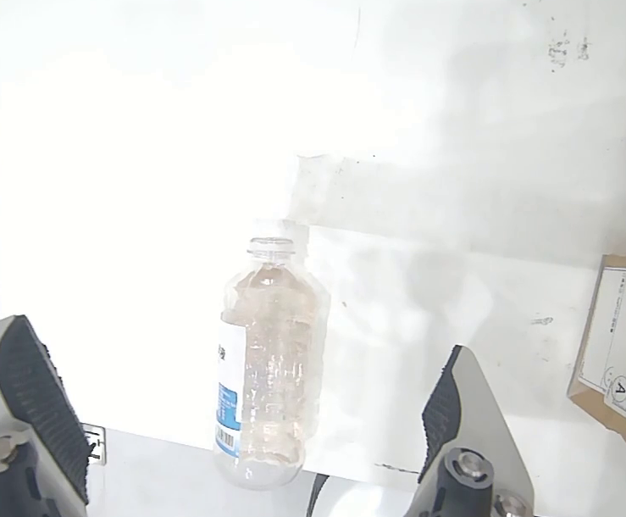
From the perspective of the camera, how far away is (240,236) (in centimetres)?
30.0

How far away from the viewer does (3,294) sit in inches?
12.36

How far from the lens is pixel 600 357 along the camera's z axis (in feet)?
0.866

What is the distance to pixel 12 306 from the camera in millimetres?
314

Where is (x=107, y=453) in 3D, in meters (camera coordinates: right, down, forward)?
(-0.531, 0.501, 0.922)

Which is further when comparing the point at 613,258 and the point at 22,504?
the point at 613,258

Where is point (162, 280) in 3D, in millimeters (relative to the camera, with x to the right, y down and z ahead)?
(-116, 15, 304)

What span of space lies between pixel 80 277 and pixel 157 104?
14.6cm

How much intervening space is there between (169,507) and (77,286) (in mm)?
884

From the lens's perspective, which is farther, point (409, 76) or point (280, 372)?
point (409, 76)

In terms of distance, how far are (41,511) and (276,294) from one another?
0.553ft

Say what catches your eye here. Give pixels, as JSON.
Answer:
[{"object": "clear plastic bottle", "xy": [266, 380]}]

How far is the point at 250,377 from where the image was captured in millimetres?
222

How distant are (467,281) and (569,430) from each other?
13.0 centimetres

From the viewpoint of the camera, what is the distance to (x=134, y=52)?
0.973 feet

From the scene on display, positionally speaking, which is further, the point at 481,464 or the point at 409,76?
the point at 409,76

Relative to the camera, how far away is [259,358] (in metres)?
0.223

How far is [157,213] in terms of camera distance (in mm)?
302
